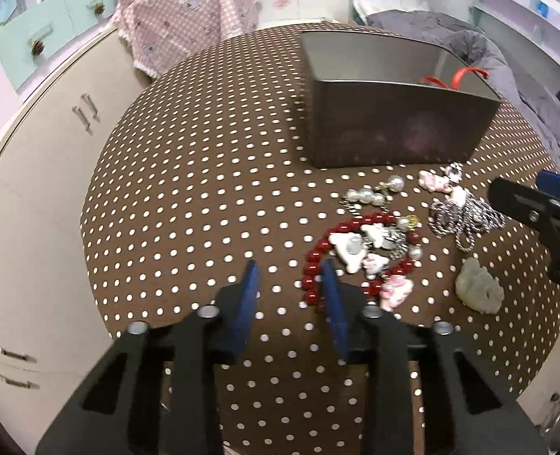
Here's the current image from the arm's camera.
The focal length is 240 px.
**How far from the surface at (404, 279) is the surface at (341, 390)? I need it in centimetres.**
6.8 centimetres

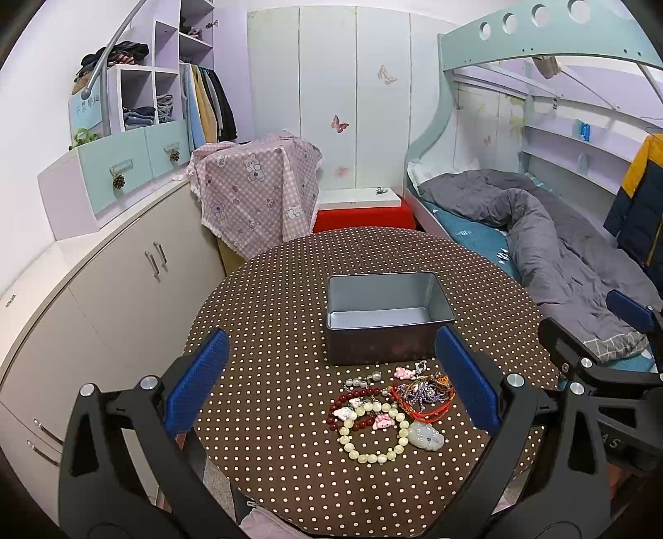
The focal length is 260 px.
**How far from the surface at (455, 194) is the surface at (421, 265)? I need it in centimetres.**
115.8 centimetres

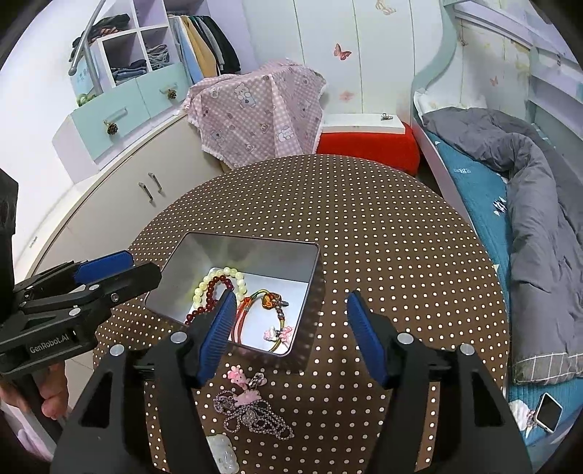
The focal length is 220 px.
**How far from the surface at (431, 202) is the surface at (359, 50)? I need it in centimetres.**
146.8 centimetres

